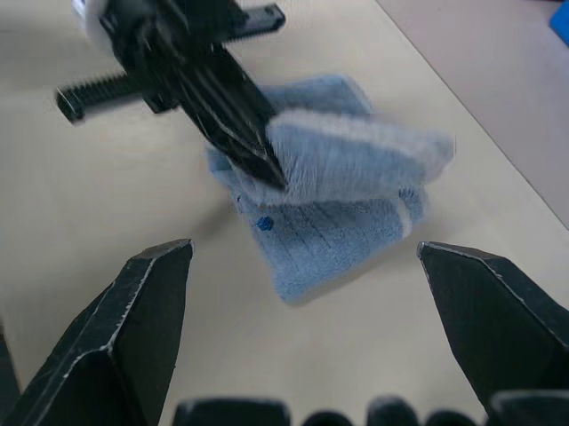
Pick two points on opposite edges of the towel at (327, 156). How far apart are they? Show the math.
Actual span ≈ 14.4 cm
Edges: (286, 86), (382, 247)
Span in pixels = √((382 - 286)² + (247 - 86)²) = 187 px
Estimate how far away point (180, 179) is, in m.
0.244
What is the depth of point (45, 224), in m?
0.221
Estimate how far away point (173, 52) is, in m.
0.158
